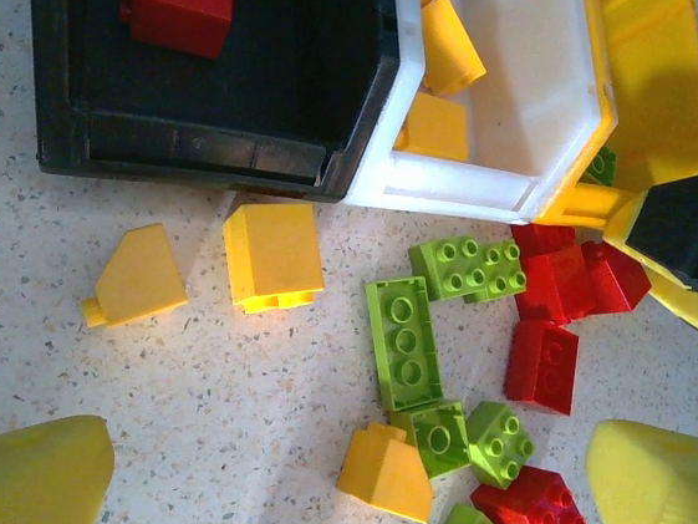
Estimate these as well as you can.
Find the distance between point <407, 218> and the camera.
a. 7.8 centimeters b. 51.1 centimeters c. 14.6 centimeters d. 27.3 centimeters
d
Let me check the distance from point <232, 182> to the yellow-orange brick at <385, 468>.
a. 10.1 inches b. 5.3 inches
b
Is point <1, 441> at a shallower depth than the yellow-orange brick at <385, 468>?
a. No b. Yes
b
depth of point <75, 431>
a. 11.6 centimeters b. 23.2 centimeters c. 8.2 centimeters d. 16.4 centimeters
c
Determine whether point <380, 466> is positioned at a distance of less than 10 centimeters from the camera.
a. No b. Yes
a
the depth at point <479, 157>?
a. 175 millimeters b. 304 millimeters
b
